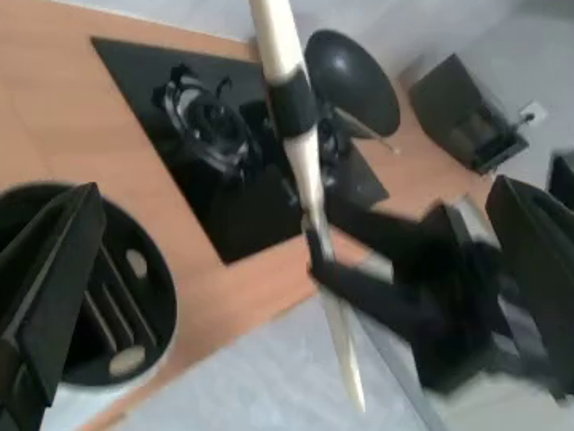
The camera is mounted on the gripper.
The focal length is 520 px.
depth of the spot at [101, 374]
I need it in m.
roughly 0.27 m
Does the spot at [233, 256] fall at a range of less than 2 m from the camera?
yes
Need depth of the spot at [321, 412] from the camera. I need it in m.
roughly 1.96 m
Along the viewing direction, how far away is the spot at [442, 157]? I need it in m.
roughly 1.75 m
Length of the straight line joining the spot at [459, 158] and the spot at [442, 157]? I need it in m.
roughly 0.15 m
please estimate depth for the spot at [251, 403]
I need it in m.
roughly 1.72 m
